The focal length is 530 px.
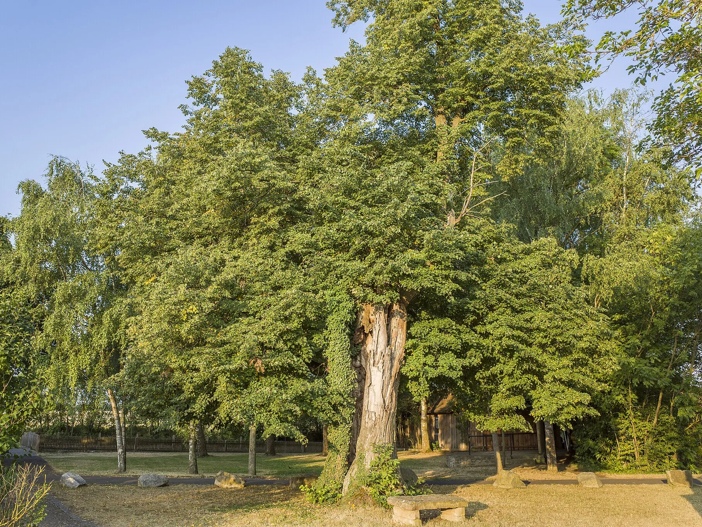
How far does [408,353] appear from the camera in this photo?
15556 millimetres

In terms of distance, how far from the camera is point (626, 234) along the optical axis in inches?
958

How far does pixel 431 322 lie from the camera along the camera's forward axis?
15.4m

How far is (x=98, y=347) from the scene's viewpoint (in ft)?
60.3

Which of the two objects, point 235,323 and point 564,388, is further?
point 564,388

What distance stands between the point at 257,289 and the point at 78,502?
305 inches

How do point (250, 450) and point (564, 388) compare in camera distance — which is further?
point (250, 450)

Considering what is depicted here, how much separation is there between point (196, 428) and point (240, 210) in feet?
23.5

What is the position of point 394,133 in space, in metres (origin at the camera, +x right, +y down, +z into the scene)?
(1.43, -4.33, 17.73)

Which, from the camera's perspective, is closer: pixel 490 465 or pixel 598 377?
pixel 598 377

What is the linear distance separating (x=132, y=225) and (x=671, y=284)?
20074mm

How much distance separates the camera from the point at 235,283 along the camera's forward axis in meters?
14.3

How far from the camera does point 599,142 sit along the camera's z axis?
91.8ft

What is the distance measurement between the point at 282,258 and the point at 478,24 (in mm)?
11005

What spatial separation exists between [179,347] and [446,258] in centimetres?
731

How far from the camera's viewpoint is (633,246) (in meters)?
23.0

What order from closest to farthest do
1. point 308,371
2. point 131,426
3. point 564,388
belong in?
1. point 308,371
2. point 564,388
3. point 131,426

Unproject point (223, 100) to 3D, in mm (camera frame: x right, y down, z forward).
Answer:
(-4324, -5534, 17914)

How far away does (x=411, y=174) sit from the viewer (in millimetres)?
17528

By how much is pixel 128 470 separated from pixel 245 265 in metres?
15.3

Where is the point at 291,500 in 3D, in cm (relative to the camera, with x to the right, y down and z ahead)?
(-164, 651, 1452)

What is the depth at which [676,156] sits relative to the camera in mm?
10846

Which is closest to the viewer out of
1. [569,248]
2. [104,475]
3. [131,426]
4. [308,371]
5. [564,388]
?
[308,371]
